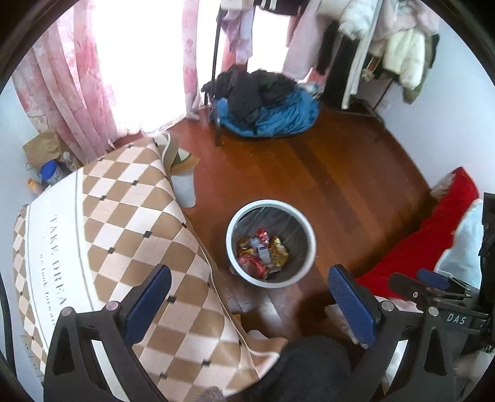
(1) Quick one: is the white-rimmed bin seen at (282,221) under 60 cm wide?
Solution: yes
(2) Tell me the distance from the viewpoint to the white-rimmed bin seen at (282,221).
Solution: 0.599 m
